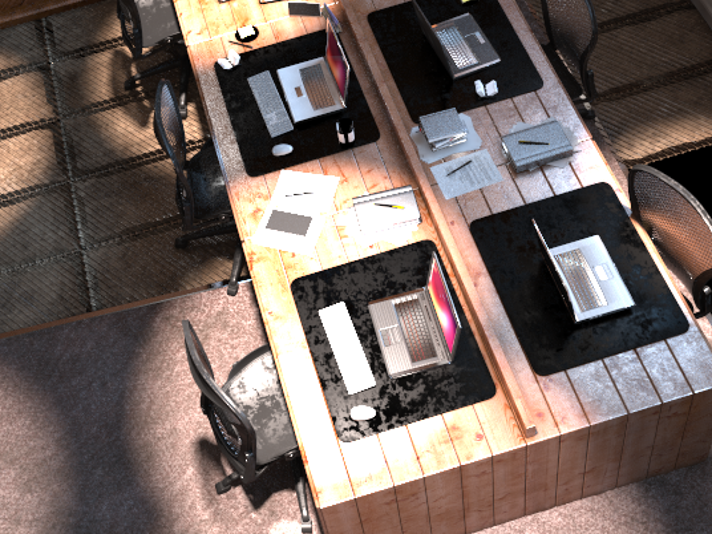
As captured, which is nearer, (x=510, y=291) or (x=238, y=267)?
(x=510, y=291)

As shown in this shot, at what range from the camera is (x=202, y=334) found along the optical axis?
241 inches

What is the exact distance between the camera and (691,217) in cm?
506

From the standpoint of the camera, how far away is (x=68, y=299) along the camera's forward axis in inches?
249

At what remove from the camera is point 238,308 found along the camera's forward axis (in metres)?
6.18

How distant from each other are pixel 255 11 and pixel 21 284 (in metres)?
1.98

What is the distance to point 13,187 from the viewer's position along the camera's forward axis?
6.80 m

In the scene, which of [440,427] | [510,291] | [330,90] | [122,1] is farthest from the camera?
[122,1]

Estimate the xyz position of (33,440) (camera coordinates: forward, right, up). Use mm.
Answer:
(5858, -1598, -859)

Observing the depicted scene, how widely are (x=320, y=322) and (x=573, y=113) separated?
1645 millimetres

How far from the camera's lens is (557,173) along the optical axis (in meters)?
5.54

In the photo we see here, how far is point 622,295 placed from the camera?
5.08 meters

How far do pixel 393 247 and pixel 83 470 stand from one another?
1875 millimetres

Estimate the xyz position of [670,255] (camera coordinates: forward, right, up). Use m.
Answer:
(5.35, 1.40, 0.05)

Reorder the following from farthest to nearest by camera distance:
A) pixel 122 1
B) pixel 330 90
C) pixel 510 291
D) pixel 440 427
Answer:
pixel 122 1, pixel 330 90, pixel 510 291, pixel 440 427

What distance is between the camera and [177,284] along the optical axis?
6.31 m

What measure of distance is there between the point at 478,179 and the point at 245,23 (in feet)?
5.49

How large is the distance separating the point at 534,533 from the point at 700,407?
0.95 meters

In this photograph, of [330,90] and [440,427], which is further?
[330,90]

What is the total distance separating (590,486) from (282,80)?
2463 millimetres

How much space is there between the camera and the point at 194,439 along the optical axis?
5.79 meters

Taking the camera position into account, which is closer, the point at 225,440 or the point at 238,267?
the point at 225,440

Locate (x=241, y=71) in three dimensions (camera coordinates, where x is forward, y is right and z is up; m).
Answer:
(6.11, -0.60, 1.03)
